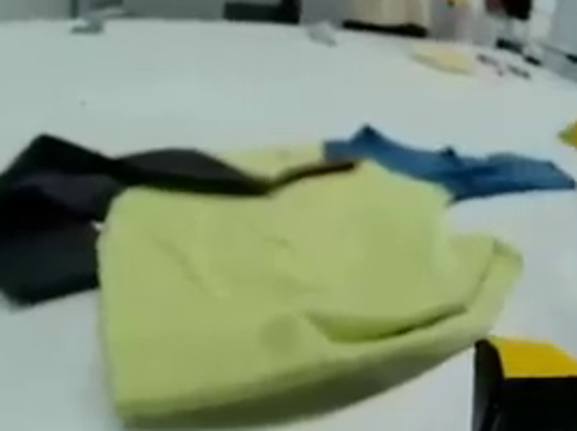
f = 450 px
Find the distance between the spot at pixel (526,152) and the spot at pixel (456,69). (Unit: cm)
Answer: About 55.2cm.
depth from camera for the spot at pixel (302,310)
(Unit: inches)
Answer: About 11.2in.
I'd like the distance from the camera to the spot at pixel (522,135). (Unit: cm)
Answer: About 77.8cm.
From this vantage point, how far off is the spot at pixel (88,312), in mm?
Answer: About 265mm.
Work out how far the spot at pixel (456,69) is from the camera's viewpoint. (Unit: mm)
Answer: About 1159mm.
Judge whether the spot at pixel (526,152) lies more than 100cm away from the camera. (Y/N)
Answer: N.
